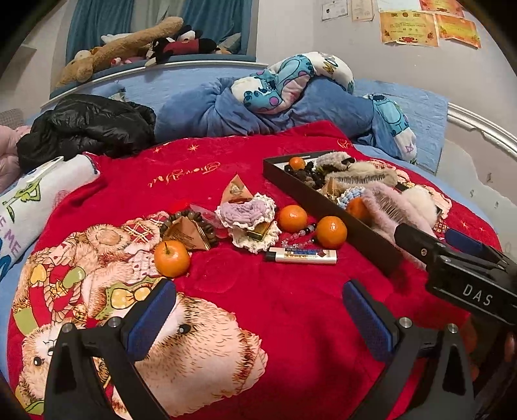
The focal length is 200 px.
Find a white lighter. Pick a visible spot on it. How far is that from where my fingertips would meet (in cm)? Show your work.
Where the fingertips would meet: at (258, 273), depth ≈ 13.1 cm
White lighter: at (302, 256), depth ≈ 20.7 cm
Forward = object depth - fingertip depth = 20.7 - 13.1 = 7.6 cm
Right of the fingertips ≈ 4.7 cm
Down from the fingertips ≈ 0.2 cm
Straight-line distance = √(forward² + right² + down²) = √(7.6² + 4.7² + 0.2²) = 8.9 cm
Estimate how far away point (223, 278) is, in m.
0.197
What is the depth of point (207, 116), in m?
0.652
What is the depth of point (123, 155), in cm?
52.2
